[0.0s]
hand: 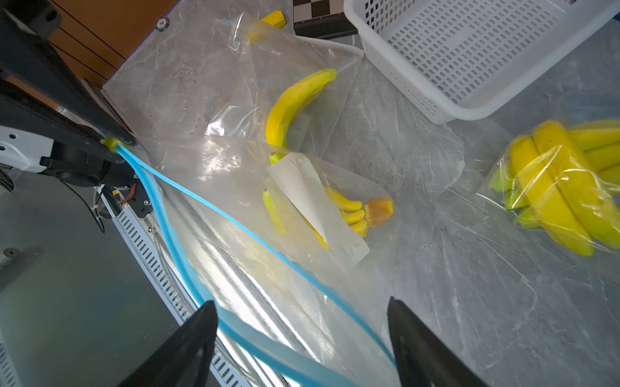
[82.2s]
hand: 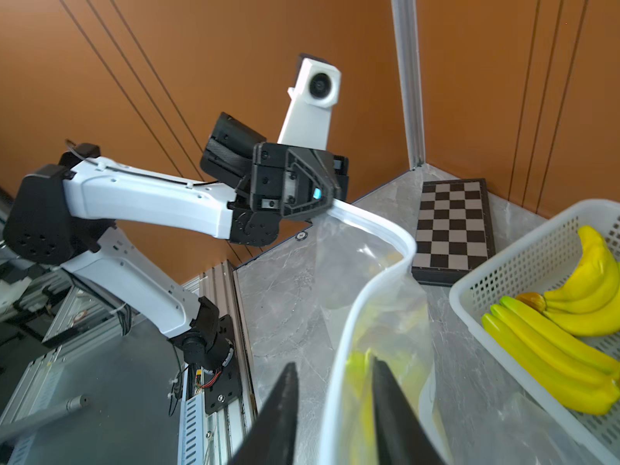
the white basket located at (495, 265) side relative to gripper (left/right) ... Right
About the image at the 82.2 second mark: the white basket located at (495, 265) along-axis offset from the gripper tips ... 30.0cm
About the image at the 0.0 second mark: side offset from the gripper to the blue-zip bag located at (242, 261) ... Left: 11.5cm
